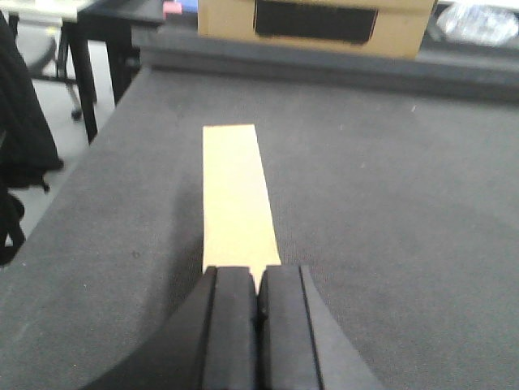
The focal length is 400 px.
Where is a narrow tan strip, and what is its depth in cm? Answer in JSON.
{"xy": [238, 227], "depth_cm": 31.8}
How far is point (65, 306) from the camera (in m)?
0.40
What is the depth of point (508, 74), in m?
0.84
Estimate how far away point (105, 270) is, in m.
0.44
